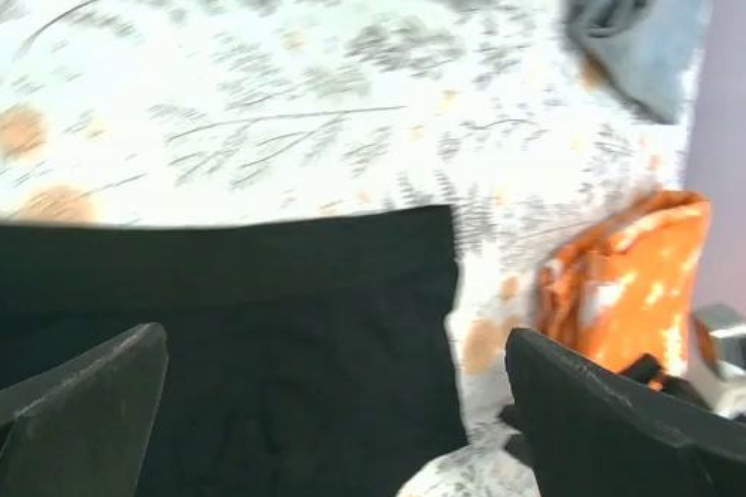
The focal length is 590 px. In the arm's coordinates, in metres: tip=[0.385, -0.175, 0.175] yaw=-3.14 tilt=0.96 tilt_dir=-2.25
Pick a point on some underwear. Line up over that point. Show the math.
Underwear: pixel (311, 397)
Going straight down, the gripper lands at: (109, 260)
Offset right in the image: about 0.116 m
Offset up in the image: about -0.097 m
Image right, in the arm's axes = (cos(yaw), sin(yaw)) = (cos(-3.14), sin(-3.14)) = (-1.000, -0.002)
Image up, in the arm's axes = (-sin(yaw), cos(yaw)) = (0.002, -1.000)
Move = offset right * image right + offset up * image up = 0.116 * (-1.000, -0.002) + (-0.097) * (0.002, -1.000) = (-0.116, 0.097) m
Goal = tip + move = (0.385, -0.175) + (-0.116, 0.097) = (0.269, -0.078) m
Length of the move = sqrt((-0.116)^2 + 0.097^2) = 0.151 m
Lined up already (within 0.02 m)? 0.151 >= 0.02, so no
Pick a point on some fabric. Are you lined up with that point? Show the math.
Fabric: pixel (639, 24)
Going straight down, the gripper lands at: (109, 260)
Offset right in the image: about 0.397 m
Offset up in the image: about 0.150 m
Image right, in the arm's axes = (cos(yaw), sin(yaw)) = (cos(-3.14), sin(-3.14)) = (-1.000, -0.002)
Image up, in the arm's axes = (-sin(yaw), cos(yaw)) = (0.002, -1.000)
Move = offset right * image right + offset up * image up = 0.397 * (-1.000, -0.002) + 0.150 * (0.002, -1.000) = (-0.397, -0.151) m
Goal = tip + move = (0.385, -0.175) + (-0.397, -0.151) = (-0.012, -0.326) m
Length of the move = sqrt((-0.397)^2 + (-0.151)^2) = 0.425 m
Lined up (within 0.02 m)? 0.425 >= 0.02, so no
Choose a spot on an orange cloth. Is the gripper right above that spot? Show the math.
Orange cloth: pixel (615, 288)
Going straight down, the gripper lands at: (109, 260)
Offset right in the image: about 0.386 m
Offset up in the image: about -0.058 m
Image right, in the arm's axes = (cos(yaw), sin(yaw)) = (cos(-3.14), sin(-3.14)) = (-1.000, -0.002)
Image up, in the arm's axes = (-sin(yaw), cos(yaw)) = (0.002, -1.000)
Move = offset right * image right + offset up * image up = 0.386 * (-1.000, -0.002) + (-0.058) * (0.002, -1.000) = (-0.386, 0.057) m
Goal = tip + move = (0.385, -0.175) + (-0.386, 0.057) = (-0.001, -0.118) m
Length of the move = sqrt((-0.386)^2 + 0.057^2) = 0.390 m
Lined up (within 0.02 m)? 0.390 >= 0.02, so no
